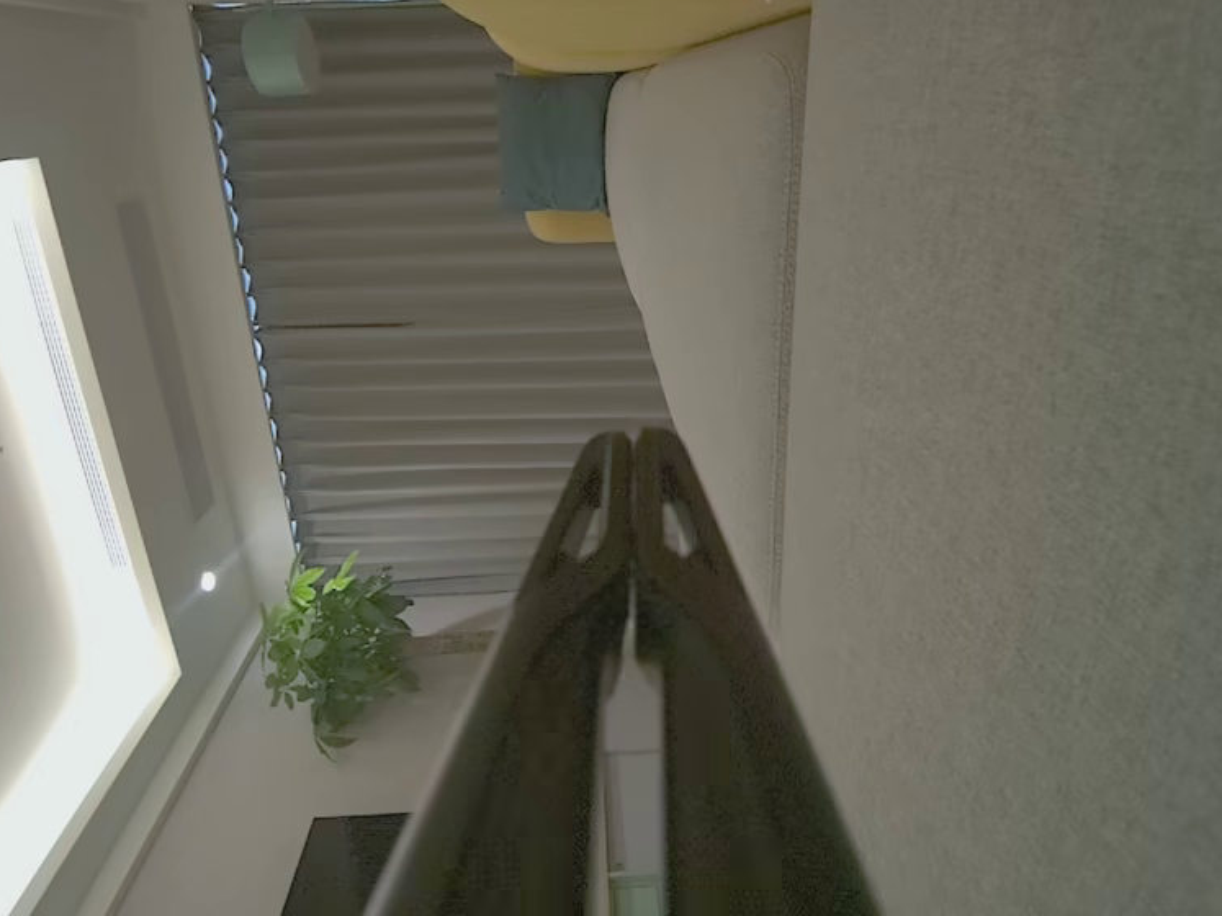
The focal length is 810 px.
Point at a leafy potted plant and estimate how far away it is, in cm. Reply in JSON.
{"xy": [337, 632], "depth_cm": 353.9}
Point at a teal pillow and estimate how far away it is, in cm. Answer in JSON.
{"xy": [555, 108], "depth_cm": 271.4}
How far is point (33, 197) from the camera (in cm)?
273.4
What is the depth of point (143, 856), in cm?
299.0
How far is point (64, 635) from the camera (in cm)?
286.7
